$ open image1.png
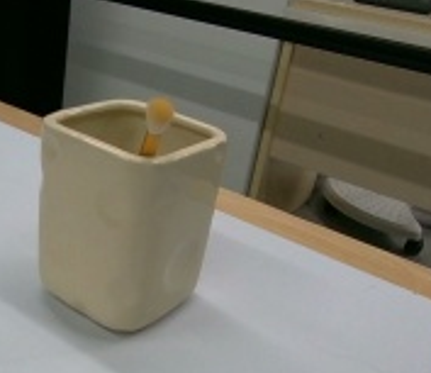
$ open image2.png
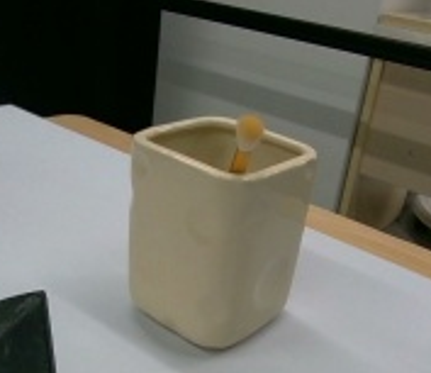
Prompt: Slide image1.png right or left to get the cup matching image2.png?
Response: right

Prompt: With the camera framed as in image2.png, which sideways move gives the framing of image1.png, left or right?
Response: right

